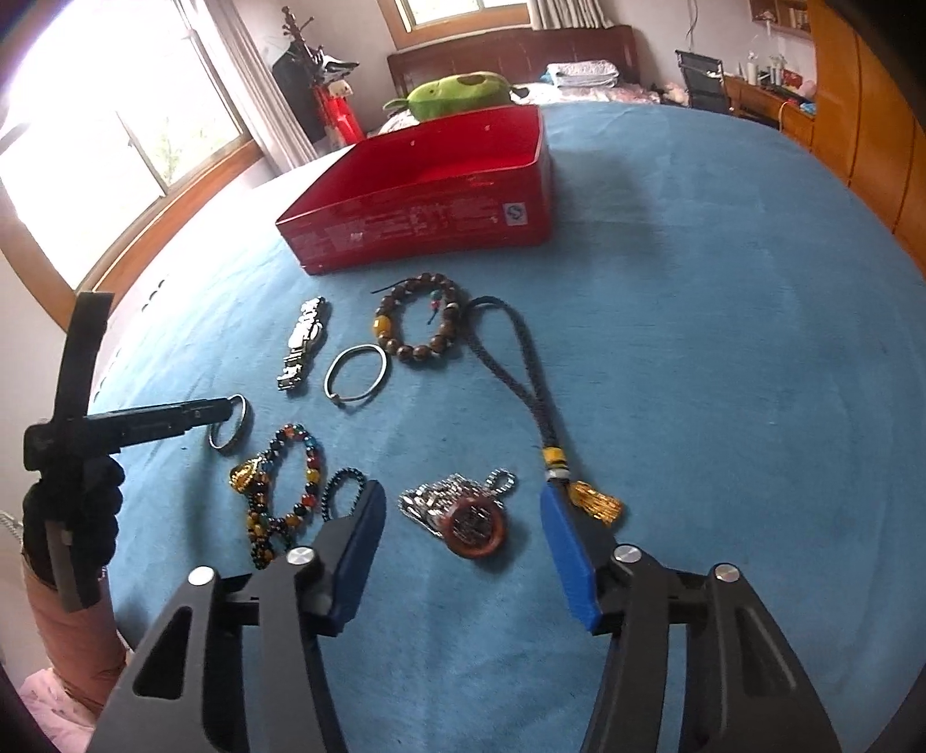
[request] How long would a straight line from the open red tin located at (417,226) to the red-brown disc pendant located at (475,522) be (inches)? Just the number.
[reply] 8.8
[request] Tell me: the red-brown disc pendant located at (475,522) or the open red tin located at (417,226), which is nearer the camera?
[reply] red-brown disc pendant
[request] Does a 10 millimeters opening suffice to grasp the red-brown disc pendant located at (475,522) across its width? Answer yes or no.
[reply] No.
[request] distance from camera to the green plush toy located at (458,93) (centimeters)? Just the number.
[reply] 43.9
